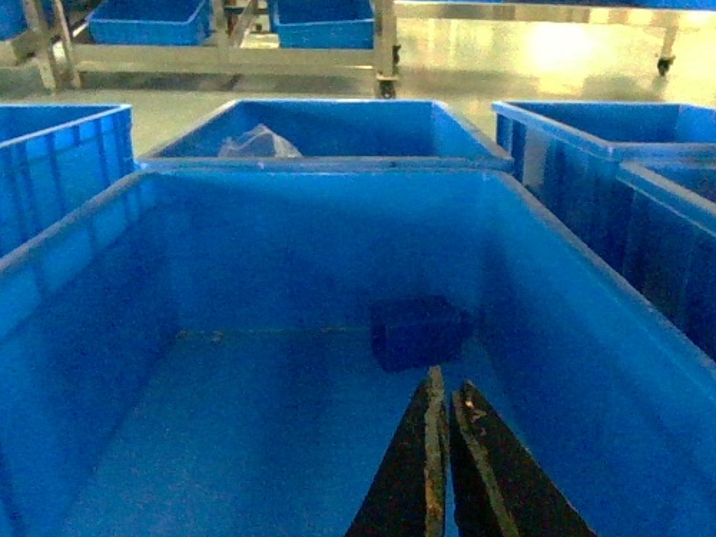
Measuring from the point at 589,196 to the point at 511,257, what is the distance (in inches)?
8.03

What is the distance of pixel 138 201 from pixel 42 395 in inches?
7.50

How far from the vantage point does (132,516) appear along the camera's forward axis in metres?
0.35

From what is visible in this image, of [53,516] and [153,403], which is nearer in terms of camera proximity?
[53,516]

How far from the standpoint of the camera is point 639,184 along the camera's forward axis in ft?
1.55

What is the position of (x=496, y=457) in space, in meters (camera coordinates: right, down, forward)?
(0.019, 0.026, 0.078)

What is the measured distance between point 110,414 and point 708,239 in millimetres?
427

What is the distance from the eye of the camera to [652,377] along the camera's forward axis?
0.23 metres

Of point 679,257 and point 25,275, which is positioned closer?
point 25,275

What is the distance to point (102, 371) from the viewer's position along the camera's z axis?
39.8 centimetres

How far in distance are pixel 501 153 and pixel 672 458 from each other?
38.3cm

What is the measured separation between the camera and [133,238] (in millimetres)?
458

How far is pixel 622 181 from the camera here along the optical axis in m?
0.50

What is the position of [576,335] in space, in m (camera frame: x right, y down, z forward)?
(0.120, 0.037, 0.310)

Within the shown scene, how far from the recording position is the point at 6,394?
0.29m

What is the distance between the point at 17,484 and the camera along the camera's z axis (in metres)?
0.30

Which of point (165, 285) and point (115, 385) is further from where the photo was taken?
point (165, 285)
